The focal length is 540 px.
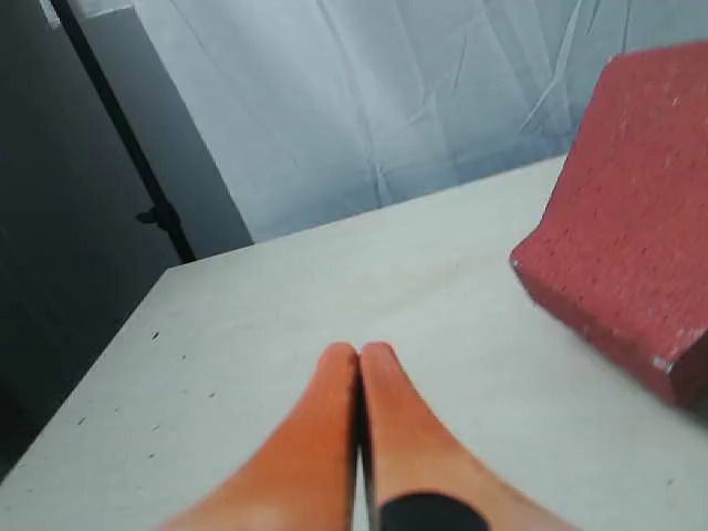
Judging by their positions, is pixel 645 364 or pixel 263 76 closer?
pixel 645 364

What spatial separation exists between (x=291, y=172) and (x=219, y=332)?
0.897 feet

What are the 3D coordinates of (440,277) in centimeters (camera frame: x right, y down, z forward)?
(8.4, 3.4, 51.2)

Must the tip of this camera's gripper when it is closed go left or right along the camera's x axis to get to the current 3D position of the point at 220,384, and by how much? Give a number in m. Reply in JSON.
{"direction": "left", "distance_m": 0.117}

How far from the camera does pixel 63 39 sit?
2.318ft

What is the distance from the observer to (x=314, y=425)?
8.3 centimetres

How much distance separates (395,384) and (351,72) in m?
0.625

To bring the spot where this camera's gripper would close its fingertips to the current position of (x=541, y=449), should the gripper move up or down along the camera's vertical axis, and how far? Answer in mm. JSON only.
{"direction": "down", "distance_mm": 87}

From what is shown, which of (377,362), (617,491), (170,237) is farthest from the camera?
(170,237)

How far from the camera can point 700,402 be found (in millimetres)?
309

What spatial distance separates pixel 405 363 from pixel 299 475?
1.179 feet

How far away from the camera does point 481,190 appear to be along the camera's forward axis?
644 mm

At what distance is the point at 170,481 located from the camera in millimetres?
395

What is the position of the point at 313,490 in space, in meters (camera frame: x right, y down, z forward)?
(-0.005, 0.030, 0.066)

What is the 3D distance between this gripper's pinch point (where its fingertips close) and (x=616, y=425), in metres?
0.255

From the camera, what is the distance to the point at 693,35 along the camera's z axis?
0.645 m

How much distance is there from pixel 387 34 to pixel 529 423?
482mm

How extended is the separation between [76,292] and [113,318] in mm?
69

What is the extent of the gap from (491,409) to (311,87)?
0.477 metres

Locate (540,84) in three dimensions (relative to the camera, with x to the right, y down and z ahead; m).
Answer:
(0.231, -0.191, 0.671)

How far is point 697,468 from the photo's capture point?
27.8 cm

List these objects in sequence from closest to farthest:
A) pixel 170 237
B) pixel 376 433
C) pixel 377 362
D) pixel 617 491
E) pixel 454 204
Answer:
pixel 376 433, pixel 377 362, pixel 617 491, pixel 454 204, pixel 170 237

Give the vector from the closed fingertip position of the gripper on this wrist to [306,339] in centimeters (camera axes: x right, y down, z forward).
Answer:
(-4.3, 5.7, 37.6)

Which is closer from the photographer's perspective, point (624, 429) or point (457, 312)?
point (624, 429)

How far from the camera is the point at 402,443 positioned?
7.8 centimetres

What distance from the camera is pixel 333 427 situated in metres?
0.082
